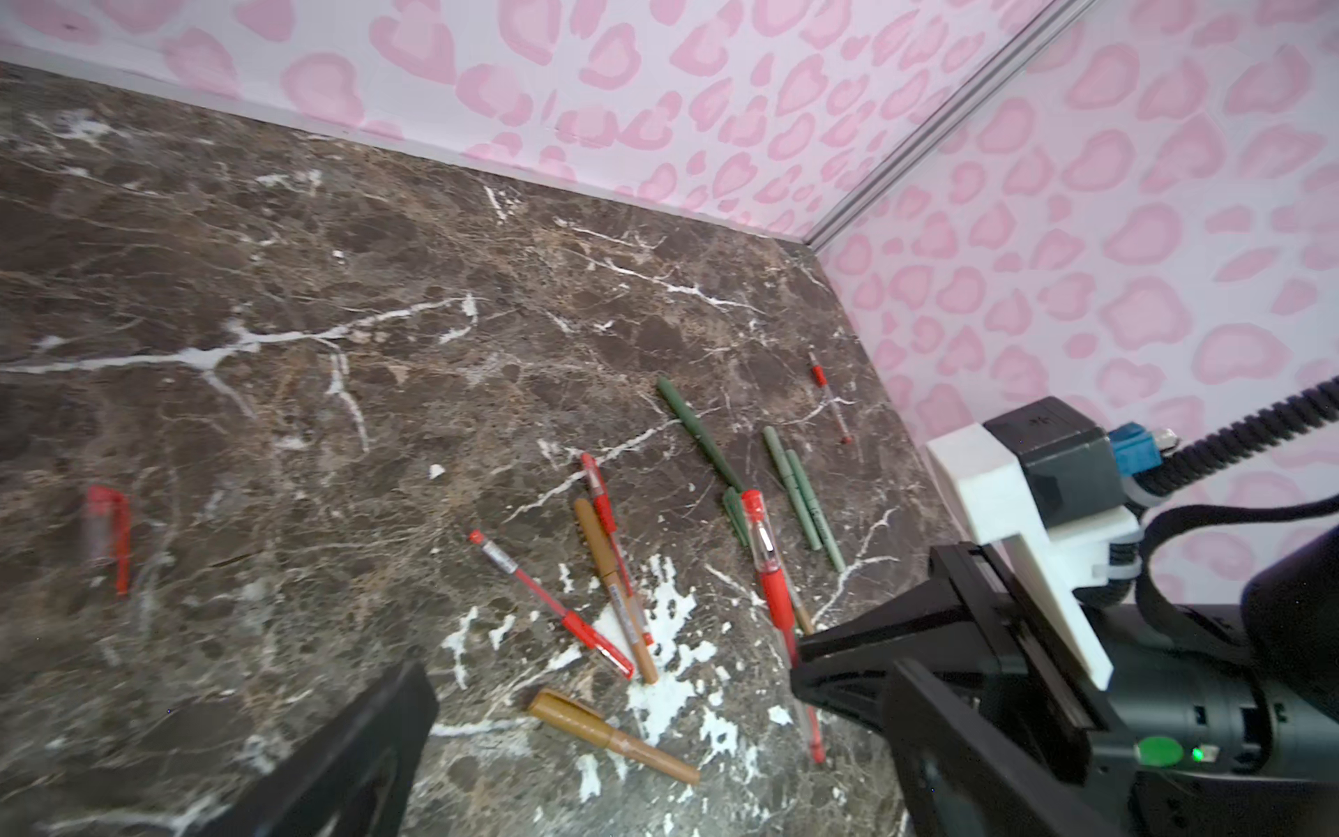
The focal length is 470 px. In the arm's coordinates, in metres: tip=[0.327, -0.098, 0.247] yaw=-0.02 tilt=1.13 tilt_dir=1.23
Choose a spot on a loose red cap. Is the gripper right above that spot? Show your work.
Loose red cap: pixel (109, 536)
Where the gripper would land: (410, 724)
Error right in the image ≈ -0.153 m
Error up in the image ≈ 0.072 m
Image right, in the arm's axes = (cos(yaw), sin(yaw)) = (cos(-0.02), sin(-0.02)) = (1.000, -0.020)
Image up, in the arm's axes = (-sin(yaw), cos(yaw)) = (0.020, 1.000)
Move = error right × image right + error up × image up = -0.153 × (1.000, -0.020) + 0.072 × (0.020, 1.000) = (-0.152, 0.075) m
Target = tip + move = (0.327, -0.098) + (-0.152, 0.075) = (0.175, -0.023) m
Distance to move = √((-0.152)² + 0.075²) = 0.169 m
Lined up (within 0.02 m)? 0.169 ≥ 0.02, so no
